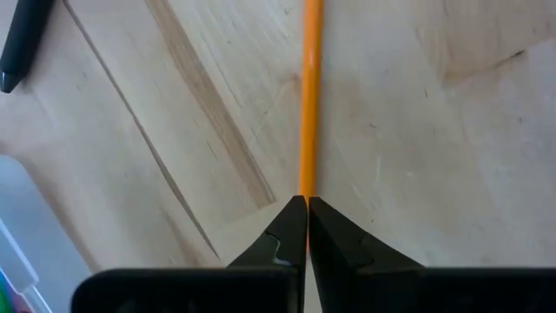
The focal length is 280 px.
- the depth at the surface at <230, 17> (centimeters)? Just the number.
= 12.6
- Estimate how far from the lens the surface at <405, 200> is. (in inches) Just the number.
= 5.2
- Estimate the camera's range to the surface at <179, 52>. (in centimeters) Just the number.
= 13.2
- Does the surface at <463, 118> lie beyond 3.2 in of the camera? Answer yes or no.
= yes
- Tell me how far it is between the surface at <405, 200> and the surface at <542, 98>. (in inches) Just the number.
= 2.8
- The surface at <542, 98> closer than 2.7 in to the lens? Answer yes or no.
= no
